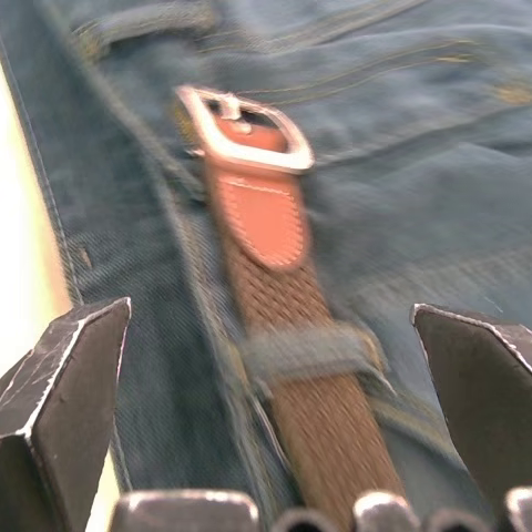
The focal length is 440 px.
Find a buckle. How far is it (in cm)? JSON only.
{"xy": [296, 160], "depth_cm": 17.1}
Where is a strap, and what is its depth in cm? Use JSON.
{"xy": [330, 437], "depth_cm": 12.9}
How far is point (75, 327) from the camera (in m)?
0.077
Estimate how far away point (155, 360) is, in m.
0.143
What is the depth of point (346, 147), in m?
0.181
